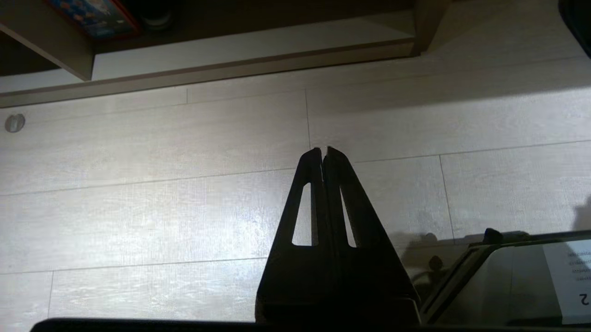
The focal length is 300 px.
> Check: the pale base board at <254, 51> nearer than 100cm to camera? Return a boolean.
true
